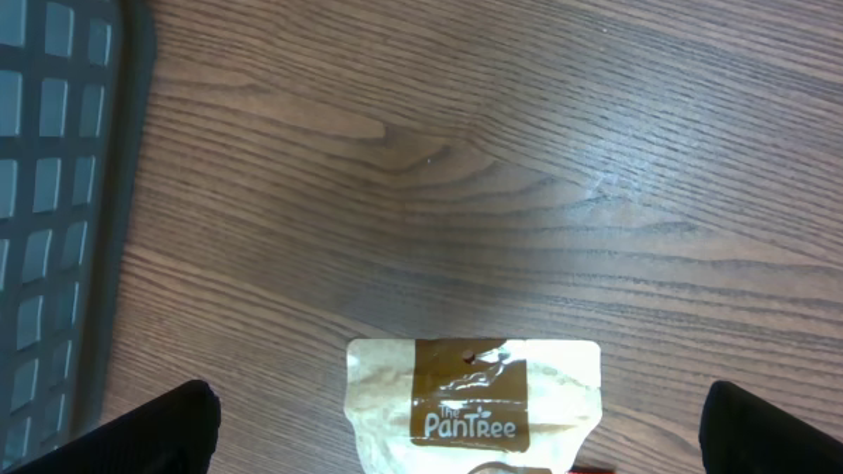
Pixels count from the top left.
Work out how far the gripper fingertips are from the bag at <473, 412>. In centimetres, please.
Measured from the fingertips, the bag at <473, 412> is 18.8 cm away.
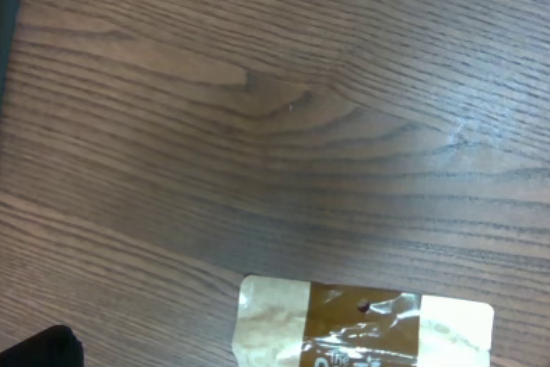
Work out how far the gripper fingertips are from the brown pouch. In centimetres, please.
Measured from the fingertips, the brown pouch is 19.0 cm away.
